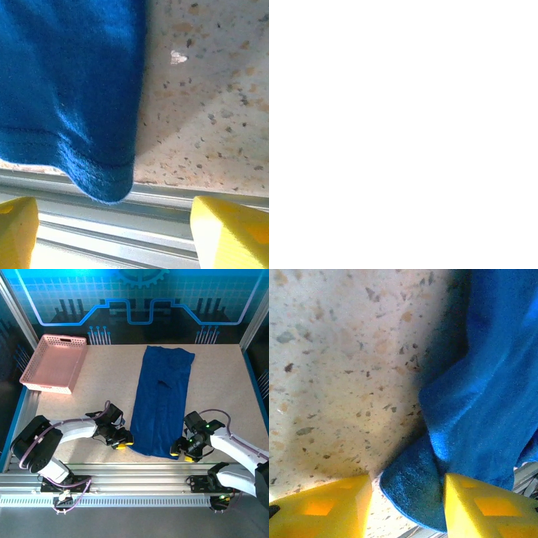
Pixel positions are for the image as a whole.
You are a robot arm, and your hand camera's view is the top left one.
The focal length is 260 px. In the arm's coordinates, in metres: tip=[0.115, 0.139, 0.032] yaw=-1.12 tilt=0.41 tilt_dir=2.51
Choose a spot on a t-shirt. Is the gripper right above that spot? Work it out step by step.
T-shirt: pixel (103, 183)
Where the gripper would land: (124, 184)
Error right in the image ≈ -0.008 m
Error up in the image ≈ 0.000 m
Image right, in the arm's axes = (cos(yaw), sin(yaw)) = (cos(-1.12), sin(-1.12)) = (0.436, -0.900)
Image up, in the arm's axes = (-sin(yaw), cos(yaw)) = (0.900, 0.436)
Move = error right × image right + error up × image up = -0.008 × (0.436, -0.900) + 0.000 × (0.900, 0.436) = (-0.003, 0.007) m
Target = tip + move = (0.115, 0.139) + (-0.003, 0.007) = (0.112, 0.146) m
Length of the move = √((-0.003)² + 0.007²) = 0.008 m
Lined up (within 0.02 m)? 0.008 < 0.02, so yes
